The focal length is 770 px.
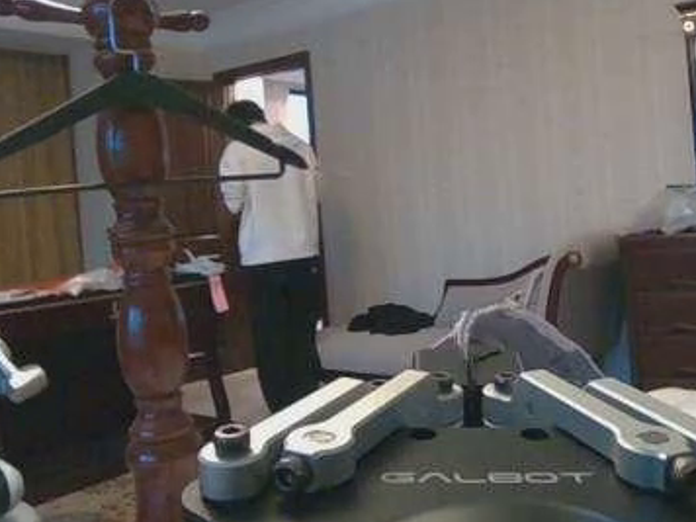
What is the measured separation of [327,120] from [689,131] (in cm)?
225.6

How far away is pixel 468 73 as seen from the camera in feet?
13.440

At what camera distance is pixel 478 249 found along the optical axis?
416.7cm

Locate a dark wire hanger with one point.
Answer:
[118,110]

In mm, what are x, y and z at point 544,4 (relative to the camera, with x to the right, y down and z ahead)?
(1005, -1312, 3746)

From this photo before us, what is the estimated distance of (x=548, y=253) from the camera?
3.894 meters

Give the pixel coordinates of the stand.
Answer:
(130, 198)

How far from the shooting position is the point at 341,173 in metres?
4.772

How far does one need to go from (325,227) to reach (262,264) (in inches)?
46.61

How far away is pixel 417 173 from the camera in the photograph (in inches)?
172.87

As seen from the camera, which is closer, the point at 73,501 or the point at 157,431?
the point at 157,431

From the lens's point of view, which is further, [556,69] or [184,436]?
[556,69]

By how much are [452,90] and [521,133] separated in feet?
1.640

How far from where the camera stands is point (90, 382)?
347.3 cm

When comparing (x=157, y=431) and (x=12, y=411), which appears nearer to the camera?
(x=157, y=431)

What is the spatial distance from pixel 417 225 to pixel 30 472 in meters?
2.276

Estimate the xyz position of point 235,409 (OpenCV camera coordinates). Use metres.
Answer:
(-0.594, 0.792, 4.303)

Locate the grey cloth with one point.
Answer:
(515, 341)

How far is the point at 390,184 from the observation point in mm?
4531

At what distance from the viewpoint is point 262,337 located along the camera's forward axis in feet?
12.724
